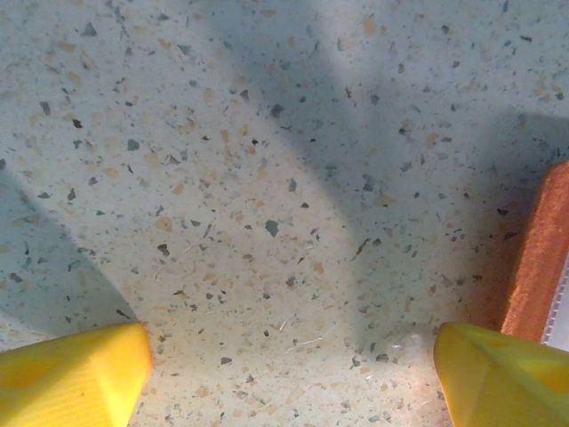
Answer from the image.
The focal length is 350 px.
Say how far the surface at 226,315 is from the surface at 40,357. Answer in cm. Roughly is fine. Leave out the unit.
Answer: 4
Give me the depth of the surface at 49,354. Answer in cm. Roughly is fine. Leave out the unit.
Answer: 7
Find the real distance, not the image one, between the surface at 113,358 and the surface at 520,100. Answer in cm. Roughly is fine. Leave out the unit.
Answer: 12
depth from camera for the surface at 473,127
Answer in cm. Roughly is fine. Leave out the unit.
Answer: 9
